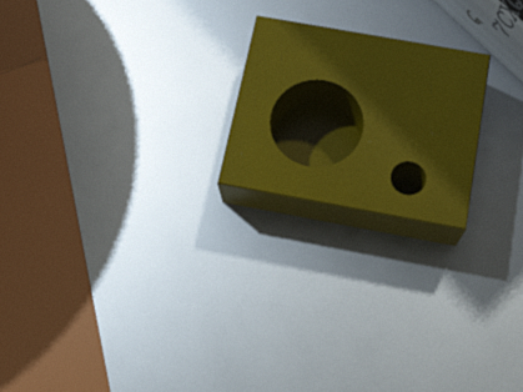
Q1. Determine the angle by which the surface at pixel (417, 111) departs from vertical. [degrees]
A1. 90 degrees

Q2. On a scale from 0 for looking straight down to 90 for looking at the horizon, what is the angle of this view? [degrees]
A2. 17 degrees

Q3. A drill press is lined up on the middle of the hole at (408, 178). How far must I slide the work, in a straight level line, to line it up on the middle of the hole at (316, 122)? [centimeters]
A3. 4 centimetres

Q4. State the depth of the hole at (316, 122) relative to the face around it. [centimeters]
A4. 2 centimetres

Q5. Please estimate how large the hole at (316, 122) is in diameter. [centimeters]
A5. 3 centimetres

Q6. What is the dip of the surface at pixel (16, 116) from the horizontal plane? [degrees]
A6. 0 degrees

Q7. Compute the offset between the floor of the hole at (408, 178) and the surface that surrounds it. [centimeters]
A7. 2 centimetres

